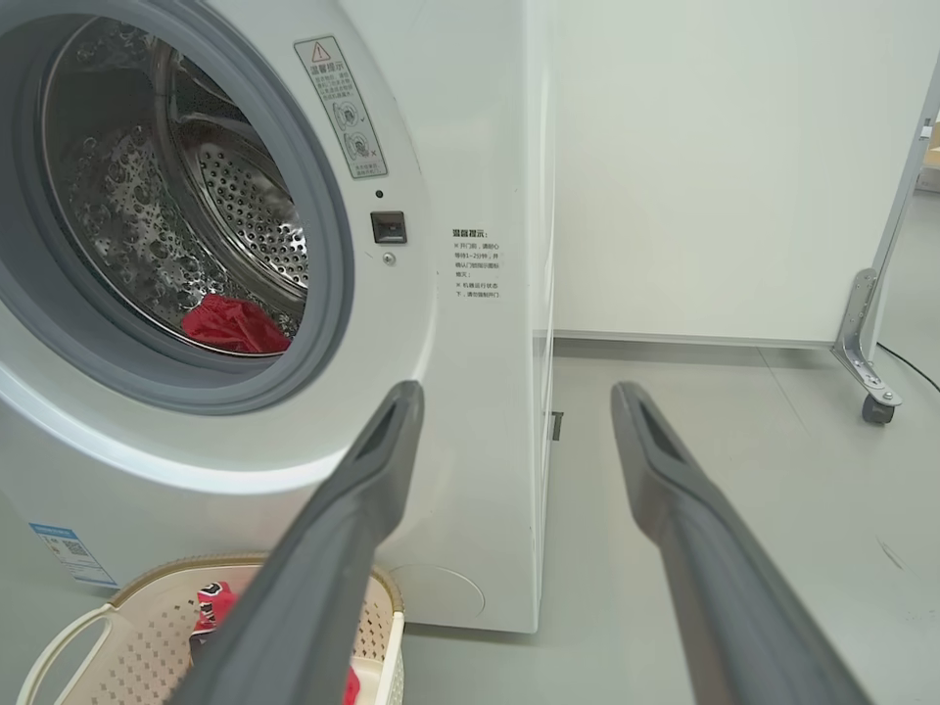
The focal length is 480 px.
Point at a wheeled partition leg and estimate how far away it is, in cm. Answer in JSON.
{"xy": [883, 399], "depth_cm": 77.4}
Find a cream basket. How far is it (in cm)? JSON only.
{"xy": [134, 664], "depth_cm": 42.1}
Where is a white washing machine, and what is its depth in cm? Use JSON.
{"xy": [139, 150], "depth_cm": 56.5}
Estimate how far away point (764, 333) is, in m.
0.917
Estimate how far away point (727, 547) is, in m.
0.067
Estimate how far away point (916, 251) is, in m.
1.509
